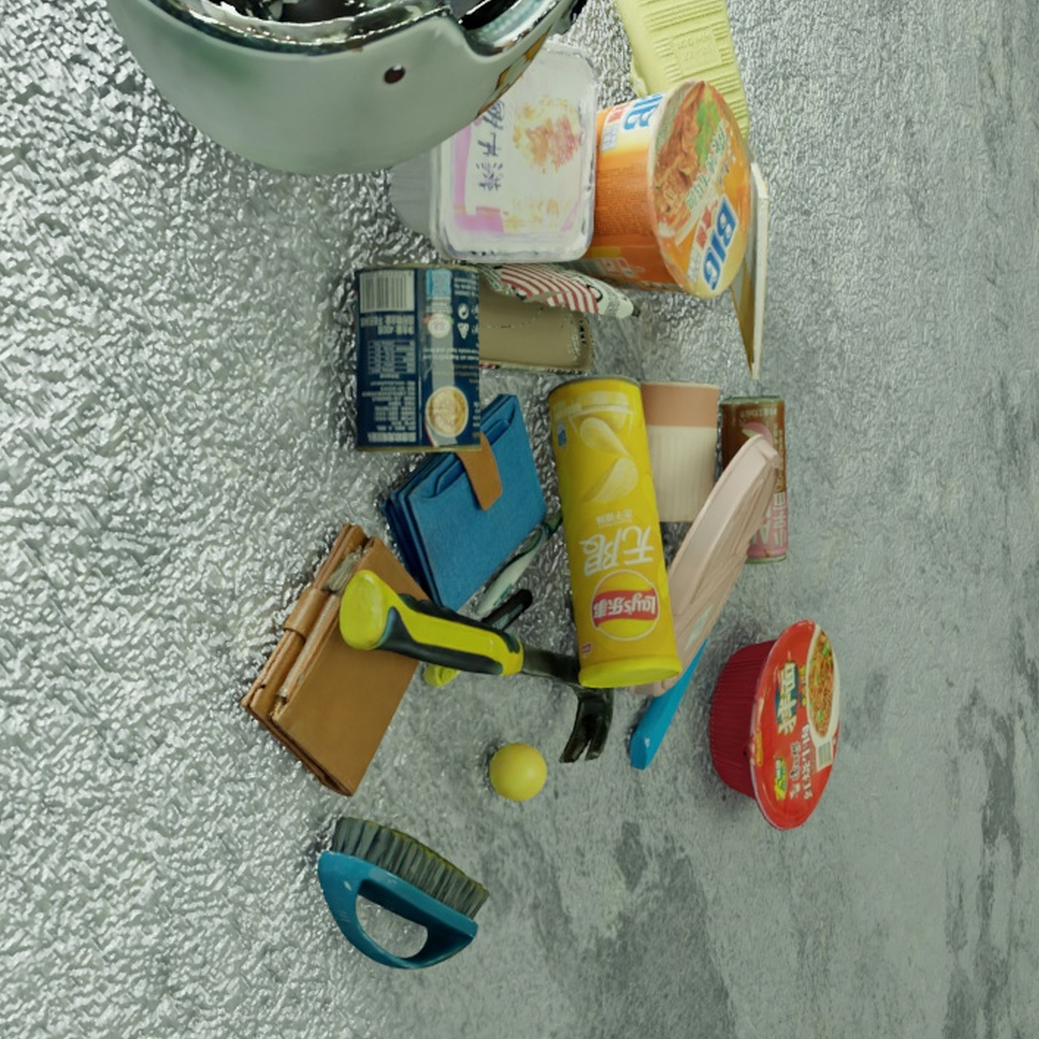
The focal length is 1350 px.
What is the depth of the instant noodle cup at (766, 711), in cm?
125.0
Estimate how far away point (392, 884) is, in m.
0.802
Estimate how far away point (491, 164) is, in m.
0.819
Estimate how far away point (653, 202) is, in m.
0.916
